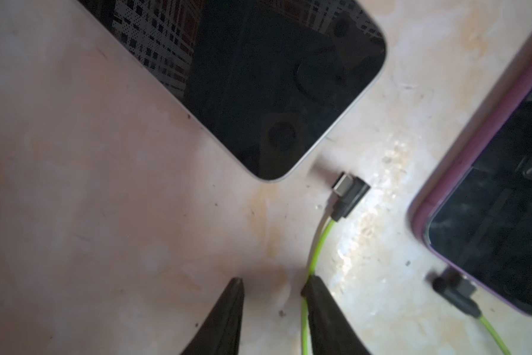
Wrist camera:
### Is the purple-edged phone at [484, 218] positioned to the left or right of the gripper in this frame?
Right.

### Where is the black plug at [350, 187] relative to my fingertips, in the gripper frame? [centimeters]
3 centimeters right / 4 centimeters up / 1 centimeter forward.

